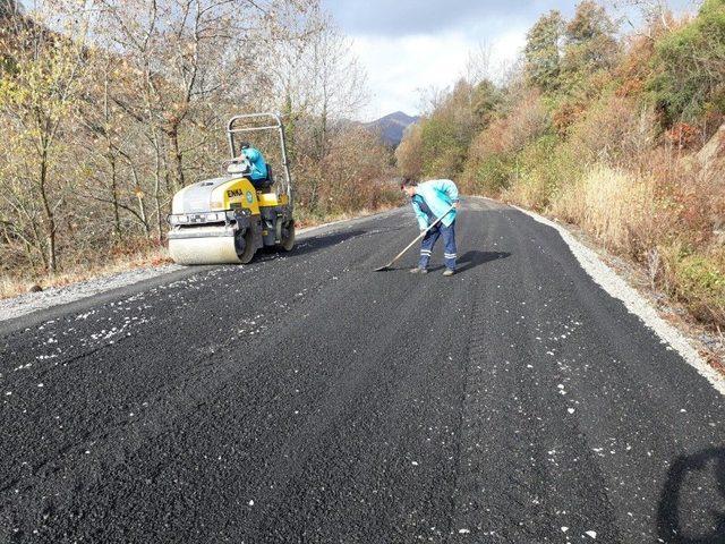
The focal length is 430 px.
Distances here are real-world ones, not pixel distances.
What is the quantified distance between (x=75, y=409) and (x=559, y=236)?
9.04m

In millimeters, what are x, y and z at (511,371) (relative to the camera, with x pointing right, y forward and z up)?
(1046, 3047, -696)

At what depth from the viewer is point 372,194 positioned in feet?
77.4

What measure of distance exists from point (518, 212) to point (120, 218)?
13037 millimetres

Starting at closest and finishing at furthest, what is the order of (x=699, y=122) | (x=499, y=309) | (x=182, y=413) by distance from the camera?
(x=182, y=413), (x=499, y=309), (x=699, y=122)

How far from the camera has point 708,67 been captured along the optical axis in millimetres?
12125

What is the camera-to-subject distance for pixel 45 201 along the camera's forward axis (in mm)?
9000

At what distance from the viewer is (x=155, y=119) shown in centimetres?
1109

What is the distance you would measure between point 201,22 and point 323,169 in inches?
378

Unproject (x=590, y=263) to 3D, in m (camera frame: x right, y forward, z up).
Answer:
(3.41, 6.49, 0.13)

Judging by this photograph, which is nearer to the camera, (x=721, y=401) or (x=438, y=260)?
(x=721, y=401)

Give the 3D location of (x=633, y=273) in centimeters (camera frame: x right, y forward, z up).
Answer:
(377, 602, -2)

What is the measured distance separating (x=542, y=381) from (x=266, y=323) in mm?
2361

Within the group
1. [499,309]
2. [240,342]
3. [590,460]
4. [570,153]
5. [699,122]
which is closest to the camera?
[590,460]

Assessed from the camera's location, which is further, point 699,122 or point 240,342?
point 699,122

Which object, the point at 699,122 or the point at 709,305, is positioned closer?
the point at 709,305

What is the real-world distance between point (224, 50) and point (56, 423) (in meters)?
11.9

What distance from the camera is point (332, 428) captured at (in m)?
2.38

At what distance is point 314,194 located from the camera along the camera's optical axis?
2002 centimetres

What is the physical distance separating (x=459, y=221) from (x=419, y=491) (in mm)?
11092

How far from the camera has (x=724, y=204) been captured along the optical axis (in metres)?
6.64

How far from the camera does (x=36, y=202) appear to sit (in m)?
9.72

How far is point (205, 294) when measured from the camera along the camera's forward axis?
4922 mm
